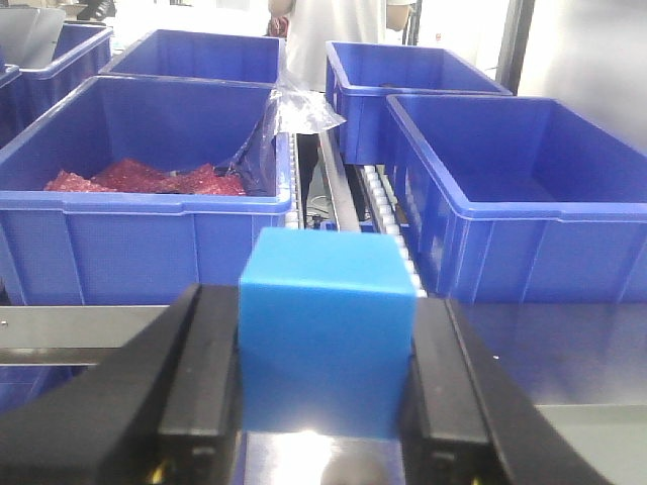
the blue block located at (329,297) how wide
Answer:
32 mm
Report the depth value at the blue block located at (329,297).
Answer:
89 mm
